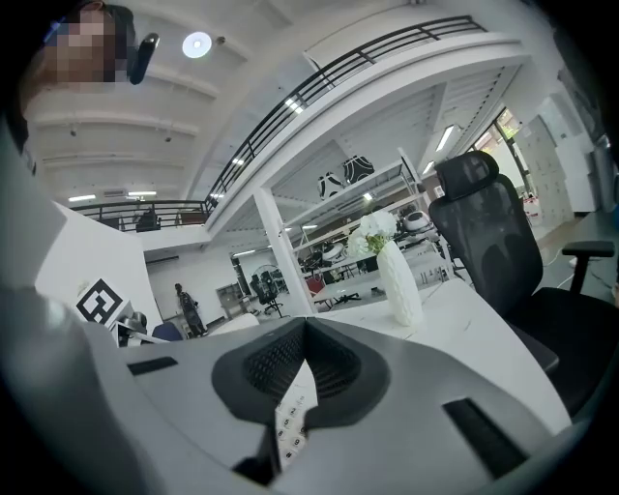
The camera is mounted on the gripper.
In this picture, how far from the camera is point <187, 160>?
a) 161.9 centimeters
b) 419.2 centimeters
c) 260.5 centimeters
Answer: b
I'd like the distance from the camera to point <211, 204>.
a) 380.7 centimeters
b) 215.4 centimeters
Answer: a
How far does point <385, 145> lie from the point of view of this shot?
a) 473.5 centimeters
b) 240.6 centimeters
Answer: b
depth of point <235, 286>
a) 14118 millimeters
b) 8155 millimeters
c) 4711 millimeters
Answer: c
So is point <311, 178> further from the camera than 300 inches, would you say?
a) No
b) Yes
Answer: a
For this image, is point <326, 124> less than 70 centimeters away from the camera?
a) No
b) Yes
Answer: a
